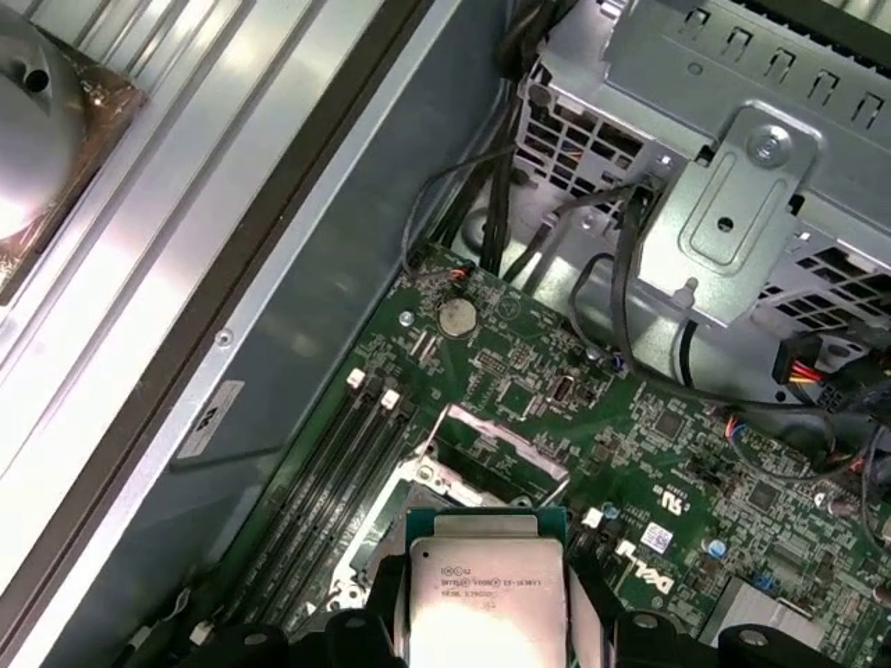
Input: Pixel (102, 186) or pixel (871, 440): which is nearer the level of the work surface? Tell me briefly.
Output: Of pixel (102, 186) and pixel (871, 440), pixel (102, 186) is lower.
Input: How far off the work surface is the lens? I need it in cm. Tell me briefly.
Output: The lens's height over the work surface is 31.1cm.
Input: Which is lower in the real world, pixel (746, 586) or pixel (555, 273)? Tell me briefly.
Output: Of pixel (746, 586) and pixel (555, 273), pixel (555, 273) is lower.
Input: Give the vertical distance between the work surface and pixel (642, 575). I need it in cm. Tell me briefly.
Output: Measured up from the work surface, pixel (642, 575) is at 1.6cm.
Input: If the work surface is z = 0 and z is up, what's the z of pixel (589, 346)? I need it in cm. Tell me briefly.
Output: Measured up from the work surface, pixel (589, 346) is at 1.9cm.
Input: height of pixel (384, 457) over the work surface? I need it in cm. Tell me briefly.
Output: Relative to the work surface, the height of pixel (384, 457) is 2.3cm.
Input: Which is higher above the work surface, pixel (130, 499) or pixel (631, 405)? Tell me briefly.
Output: The one that's higher is pixel (130, 499).
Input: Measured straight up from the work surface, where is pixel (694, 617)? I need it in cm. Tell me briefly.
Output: Relative to the work surface, the height of pixel (694, 617) is 1.6cm.
